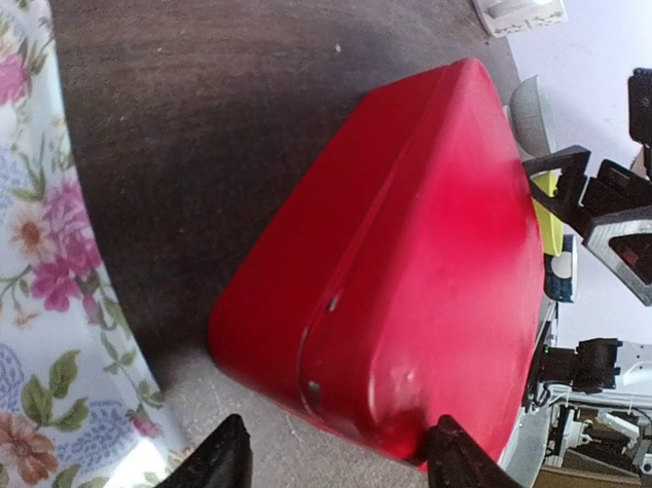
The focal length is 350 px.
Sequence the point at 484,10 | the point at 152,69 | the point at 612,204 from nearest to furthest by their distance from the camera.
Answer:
1. the point at 152,69
2. the point at 612,204
3. the point at 484,10

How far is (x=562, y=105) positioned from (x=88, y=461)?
30.19 inches

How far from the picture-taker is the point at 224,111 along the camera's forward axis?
12.4cm

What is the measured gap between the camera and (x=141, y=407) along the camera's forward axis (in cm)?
8.9

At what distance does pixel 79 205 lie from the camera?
7.4 centimetres

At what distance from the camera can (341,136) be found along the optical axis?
0.159m

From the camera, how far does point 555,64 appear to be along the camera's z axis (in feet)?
1.641

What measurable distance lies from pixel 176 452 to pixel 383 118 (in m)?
0.154

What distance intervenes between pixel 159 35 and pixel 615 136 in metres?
0.712

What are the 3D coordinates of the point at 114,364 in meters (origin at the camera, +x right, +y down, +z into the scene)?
(-0.063, 0.035, 0.086)

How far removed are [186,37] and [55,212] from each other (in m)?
0.081

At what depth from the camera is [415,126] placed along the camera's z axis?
12.3 centimetres

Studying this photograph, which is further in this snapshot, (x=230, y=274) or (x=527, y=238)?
(x=527, y=238)

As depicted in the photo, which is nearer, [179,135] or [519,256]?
[179,135]

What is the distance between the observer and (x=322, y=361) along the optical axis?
79 mm

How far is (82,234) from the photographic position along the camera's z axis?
75mm

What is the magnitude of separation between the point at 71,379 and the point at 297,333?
0.234ft

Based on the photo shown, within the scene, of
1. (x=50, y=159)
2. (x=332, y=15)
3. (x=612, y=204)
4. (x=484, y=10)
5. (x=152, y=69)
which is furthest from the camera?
(x=484, y=10)

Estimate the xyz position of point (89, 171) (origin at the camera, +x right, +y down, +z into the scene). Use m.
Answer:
(-0.073, -0.023, 0.089)

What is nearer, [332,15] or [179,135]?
[179,135]

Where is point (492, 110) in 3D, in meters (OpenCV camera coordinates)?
(0.083, -0.068, 0.152)

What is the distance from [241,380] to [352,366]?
0.158ft

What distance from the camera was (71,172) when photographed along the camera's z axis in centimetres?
7.2
